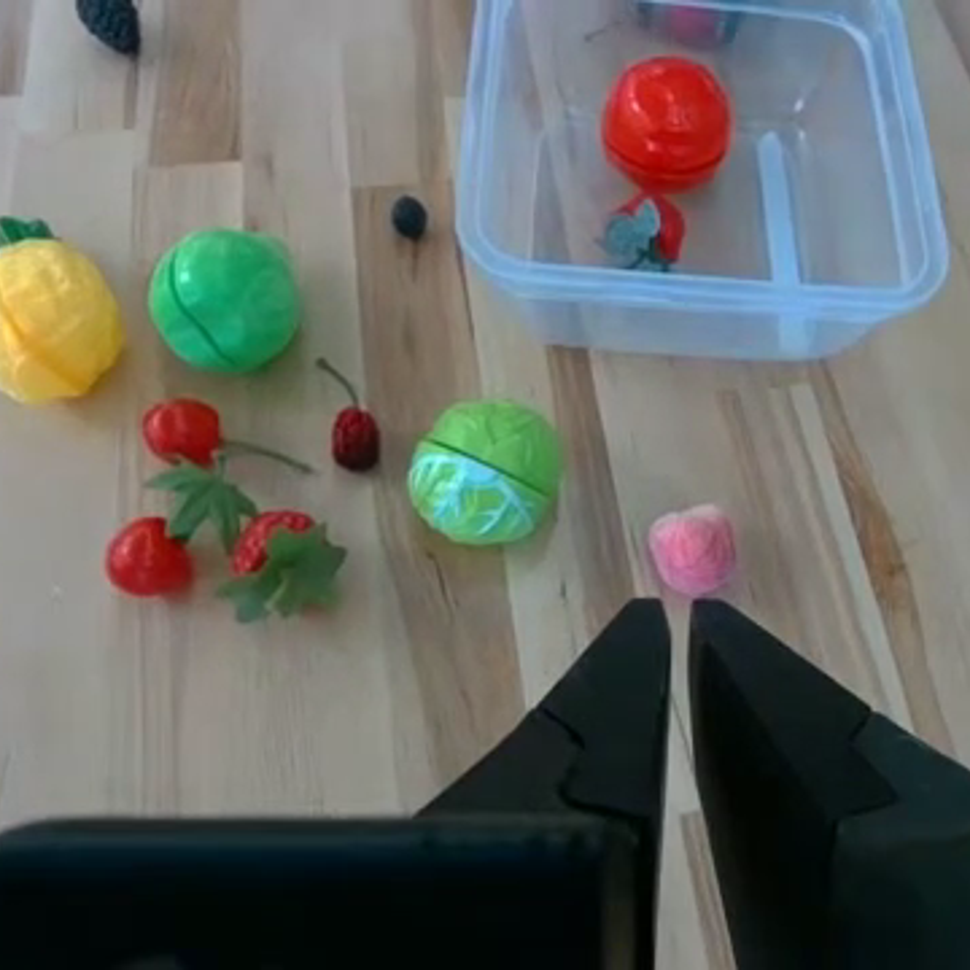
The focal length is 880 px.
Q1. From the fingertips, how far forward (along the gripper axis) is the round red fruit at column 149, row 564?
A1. 16.2 centimetres

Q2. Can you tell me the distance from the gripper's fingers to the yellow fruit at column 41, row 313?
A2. 28.1 centimetres

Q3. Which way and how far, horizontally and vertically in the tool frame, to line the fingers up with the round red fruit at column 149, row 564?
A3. 16.2 centimetres left / 6.3 centimetres down

